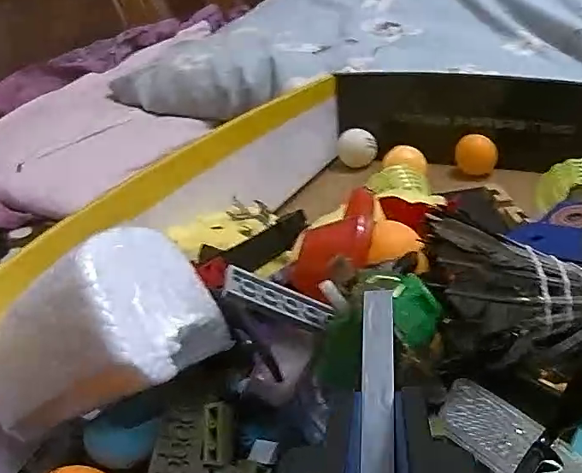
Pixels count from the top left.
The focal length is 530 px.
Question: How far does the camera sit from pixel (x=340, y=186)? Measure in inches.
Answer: 19.2

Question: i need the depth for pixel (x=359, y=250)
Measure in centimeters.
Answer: 19.4

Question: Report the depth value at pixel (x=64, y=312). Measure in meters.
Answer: 0.156

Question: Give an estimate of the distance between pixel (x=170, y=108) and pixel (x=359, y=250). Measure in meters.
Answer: 0.565

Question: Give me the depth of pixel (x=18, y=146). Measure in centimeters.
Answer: 59.6

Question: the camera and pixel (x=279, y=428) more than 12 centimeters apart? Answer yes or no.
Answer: Yes

